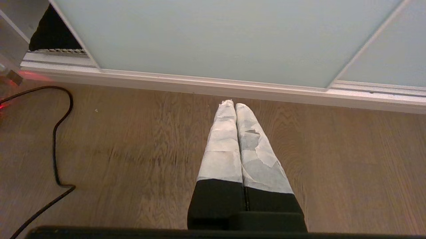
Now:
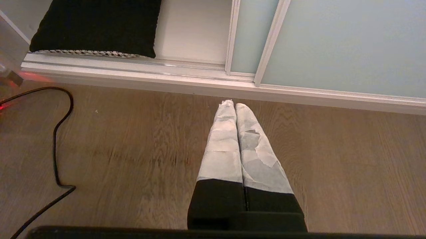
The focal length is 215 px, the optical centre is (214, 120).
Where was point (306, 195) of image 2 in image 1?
[306, 194]
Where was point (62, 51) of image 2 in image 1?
[61, 50]
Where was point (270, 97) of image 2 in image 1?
[270, 96]
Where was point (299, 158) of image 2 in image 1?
[299, 157]
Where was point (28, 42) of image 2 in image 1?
[27, 41]
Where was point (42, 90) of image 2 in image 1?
[41, 89]
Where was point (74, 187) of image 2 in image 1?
[74, 186]
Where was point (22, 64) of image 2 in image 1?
[22, 63]
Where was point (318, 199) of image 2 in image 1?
[318, 198]
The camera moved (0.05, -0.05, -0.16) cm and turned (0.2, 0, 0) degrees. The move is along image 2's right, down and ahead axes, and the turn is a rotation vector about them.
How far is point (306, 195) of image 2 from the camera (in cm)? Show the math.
Match in image 1: (306, 194)
Lens distortion: small
Corrected for the turn = (306, 194) rotated by (-0.2, 0, 0) degrees = (306, 195)
Shift in x = 306 - 306 = 0 px, too small to triangulate
Depth ≈ 68.1 cm
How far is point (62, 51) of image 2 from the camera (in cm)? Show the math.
Match in image 1: (61, 50)
Lens distortion: small
Corrected for the turn = (61, 50) rotated by (-0.2, 0, 0) degrees = (61, 51)
Shift in x = 61 - 62 = -1 px, too small to triangulate
Depth ≈ 73.0 cm
